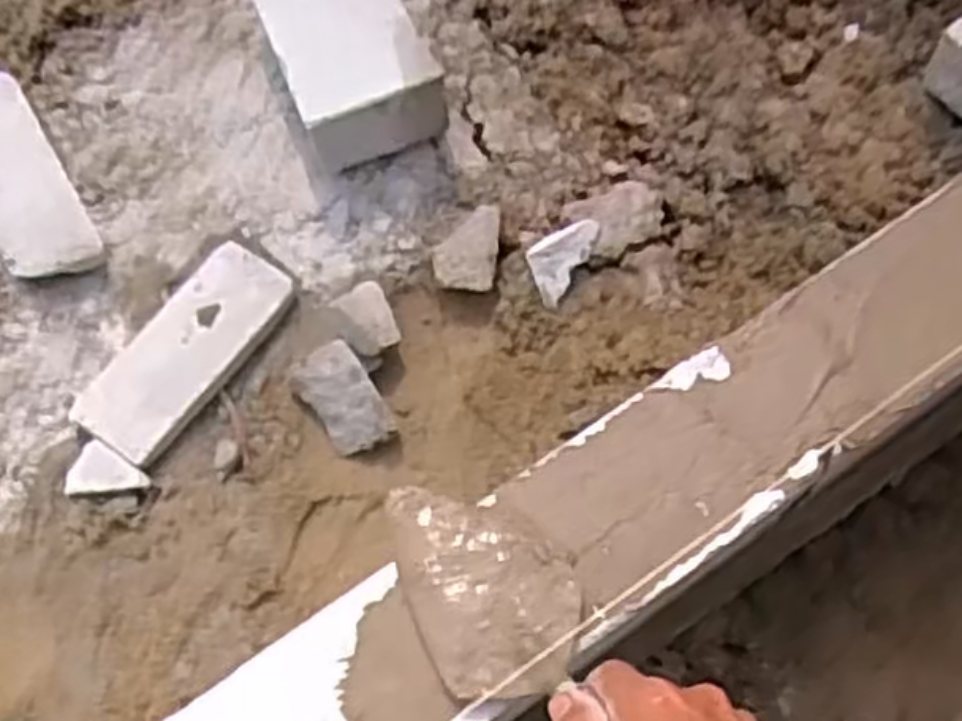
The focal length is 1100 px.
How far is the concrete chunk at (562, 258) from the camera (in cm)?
93.6
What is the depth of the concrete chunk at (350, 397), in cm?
88.2
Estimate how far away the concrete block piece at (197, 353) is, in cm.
88.4
